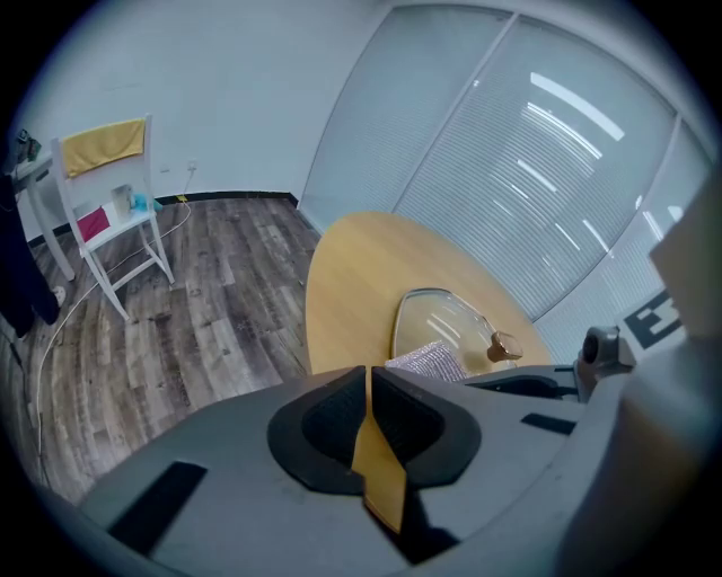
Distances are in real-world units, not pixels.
As the crow flies, the spot at (304,171) to the spot at (439,228) is 59.9 in.
As the crow flies, the spot at (371,364) to the spot at (430,298) is 7.3 in.
As the crow flies, the spot at (484,225) to the spot at (476,382) is 35.4 in.
Relative to the spot at (476,382), the spot at (304,171) is further back by 56.5 in.
How much farther the spot at (439,228) is than the spot at (371,364) from the camera: 29.1 in.
The distance between the lens and the spot at (430,298) is 11.6 in.
